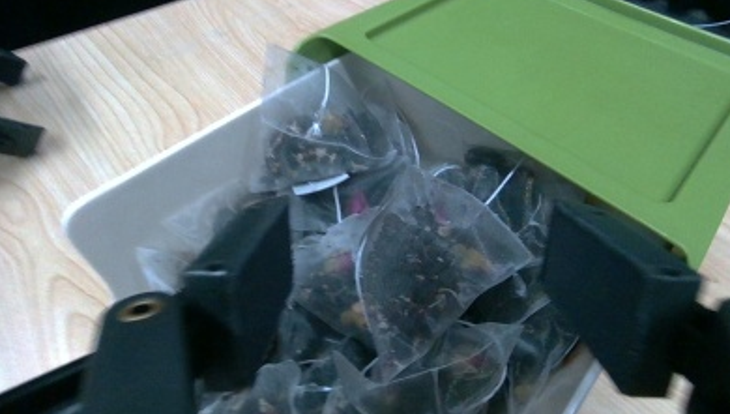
Now find how far the green lid at column 581, row 87 is from the spot at column 21, row 111. Measure in centimeters. Roughly is fine. Don't use digits. Thirty-eight centimetres.
What margin of depth does the green lid at column 581, row 87 have over the spot at column 581, row 214? Measure in centimeters. Roughly is fine. Don't use digits. Six centimetres.
Could you work out the distance between the spot at column 322, row 55 and the spot at column 467, row 332? Measure in centimeters. Roughly is fine. Don't use digits. Eleven centimetres.
If I drew a straight line from the spot at column 583, row 57 to the spot at column 4, row 338, how long would it be? Measure in centimeters. Roughly is fine. Don't use digits. Thirty centimetres.
Is the spot at column 583, row 57 more than 10 centimetres from where the picture was taken? Write 1 for yes and 0 for no. 1
Say the depth of the spot at column 21, row 111. Measure in centimeters. Roughly is fine. Don't use digits. Thirty-one centimetres.
